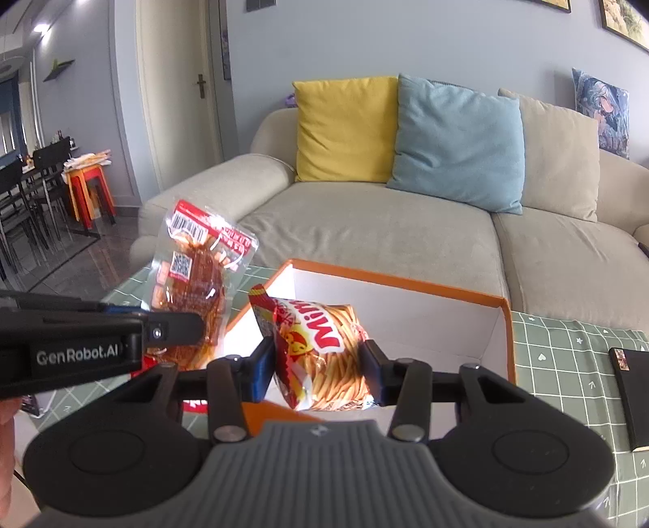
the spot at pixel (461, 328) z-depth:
14 inches
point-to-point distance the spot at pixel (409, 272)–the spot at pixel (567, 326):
13 inches
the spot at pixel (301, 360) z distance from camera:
5 inches
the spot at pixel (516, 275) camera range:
22 inches
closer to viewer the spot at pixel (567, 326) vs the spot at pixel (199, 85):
the spot at pixel (567, 326)
